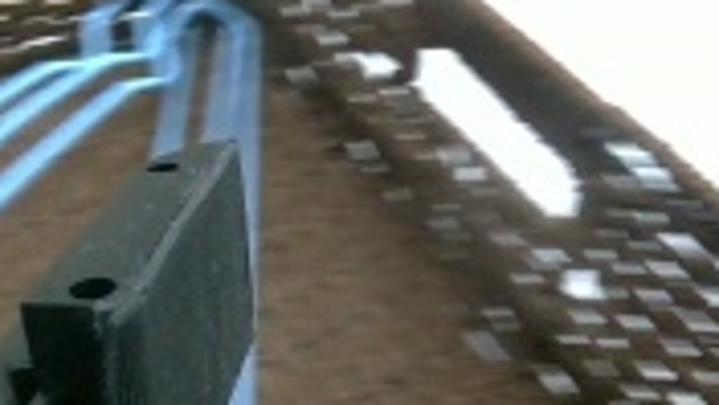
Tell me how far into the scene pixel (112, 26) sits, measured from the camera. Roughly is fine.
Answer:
Roughly 40 centimeters from the viewpoint.
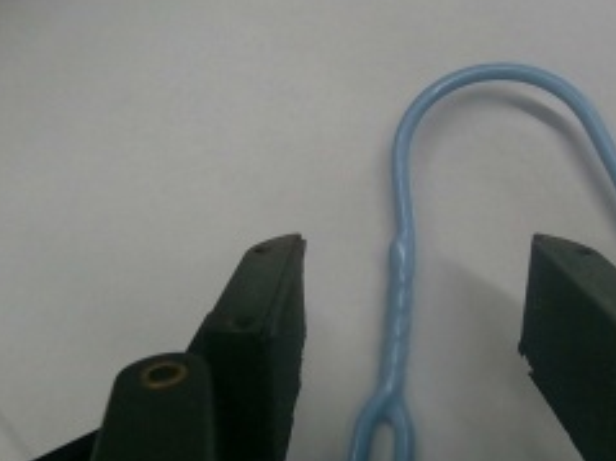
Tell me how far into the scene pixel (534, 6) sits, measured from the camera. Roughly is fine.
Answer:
Roughly 15 centimeters from the viewpoint.
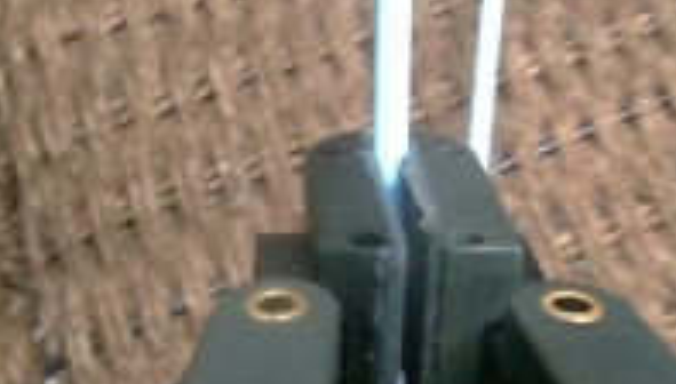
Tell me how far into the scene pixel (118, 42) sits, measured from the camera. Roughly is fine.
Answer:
Roughly 20 centimeters from the viewpoint.
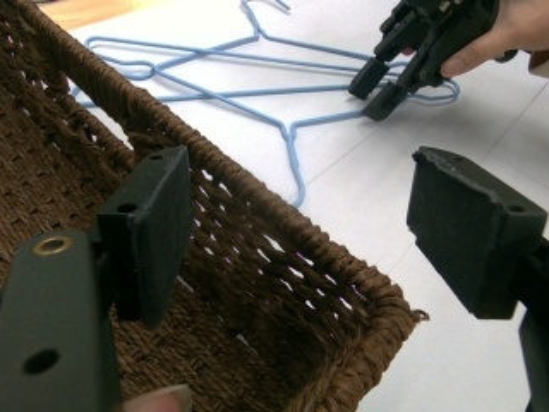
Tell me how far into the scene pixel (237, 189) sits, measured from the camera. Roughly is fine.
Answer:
Roughly 14 centimeters from the viewpoint.
